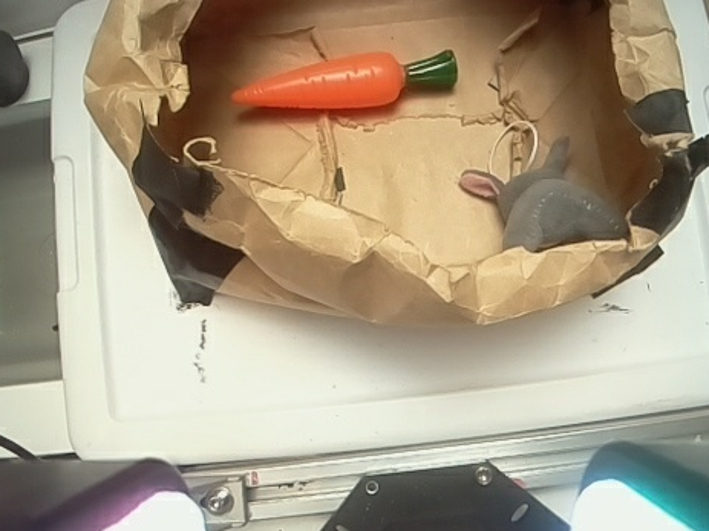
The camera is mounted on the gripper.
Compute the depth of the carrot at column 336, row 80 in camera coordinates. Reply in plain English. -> It's 29.6 centimeters away.
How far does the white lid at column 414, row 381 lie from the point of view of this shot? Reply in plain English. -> Maybe 29.0 centimeters.
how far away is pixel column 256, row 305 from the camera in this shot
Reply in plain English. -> It's about 29.9 centimeters away.
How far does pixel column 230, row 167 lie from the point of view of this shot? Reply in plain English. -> The camera is 31.4 centimeters from pixel column 230, row 167.
